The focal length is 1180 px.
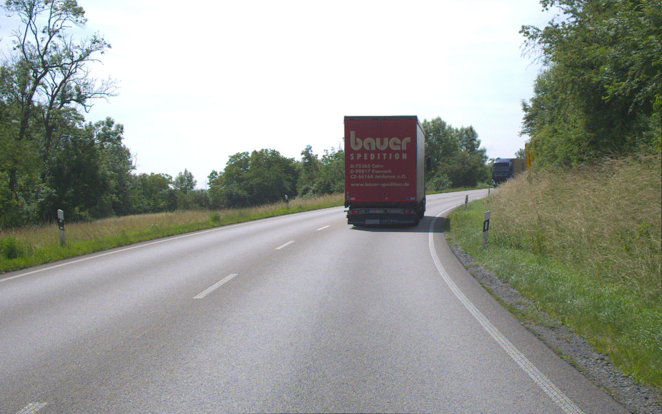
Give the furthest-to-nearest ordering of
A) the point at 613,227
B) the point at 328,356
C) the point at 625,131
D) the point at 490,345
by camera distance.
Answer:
the point at 625,131
the point at 613,227
the point at 490,345
the point at 328,356

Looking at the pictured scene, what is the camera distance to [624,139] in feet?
116

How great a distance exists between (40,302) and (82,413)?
784cm

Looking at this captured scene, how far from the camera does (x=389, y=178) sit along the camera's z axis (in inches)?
1594

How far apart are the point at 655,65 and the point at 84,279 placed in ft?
50.4

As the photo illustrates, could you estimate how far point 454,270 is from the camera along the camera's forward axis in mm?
21266

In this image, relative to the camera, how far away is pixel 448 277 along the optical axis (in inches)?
769

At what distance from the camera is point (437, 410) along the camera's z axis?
816 cm

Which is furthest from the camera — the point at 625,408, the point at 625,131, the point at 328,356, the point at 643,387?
the point at 625,131

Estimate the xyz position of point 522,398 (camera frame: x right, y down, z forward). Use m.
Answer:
(1.42, 1.42, 8.66)

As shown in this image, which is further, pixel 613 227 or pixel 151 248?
pixel 151 248

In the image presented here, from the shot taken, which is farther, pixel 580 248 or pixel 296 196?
pixel 296 196

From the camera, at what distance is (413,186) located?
133 ft

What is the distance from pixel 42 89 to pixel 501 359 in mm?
71942

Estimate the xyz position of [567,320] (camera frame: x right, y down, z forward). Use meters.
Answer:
(2.77, 1.35, 13.71)

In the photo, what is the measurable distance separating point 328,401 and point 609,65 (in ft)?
92.3

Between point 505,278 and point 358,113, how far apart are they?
21.3 metres

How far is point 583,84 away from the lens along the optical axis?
115 feet

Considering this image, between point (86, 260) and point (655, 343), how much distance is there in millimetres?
15365

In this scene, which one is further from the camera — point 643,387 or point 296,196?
point 296,196

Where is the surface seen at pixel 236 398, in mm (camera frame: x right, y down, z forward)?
(-670, 1407, 8565)

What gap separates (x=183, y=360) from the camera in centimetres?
1028

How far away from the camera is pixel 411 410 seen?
8099 millimetres
